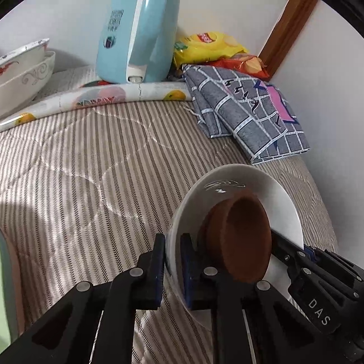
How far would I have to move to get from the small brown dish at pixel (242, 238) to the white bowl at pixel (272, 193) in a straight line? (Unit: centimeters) Approximately 5.1 centimetres.
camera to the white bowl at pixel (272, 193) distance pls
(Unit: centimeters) Approximately 13.8 centimetres.
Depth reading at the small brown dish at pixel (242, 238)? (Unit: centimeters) Approximately 12.1 centimetres.
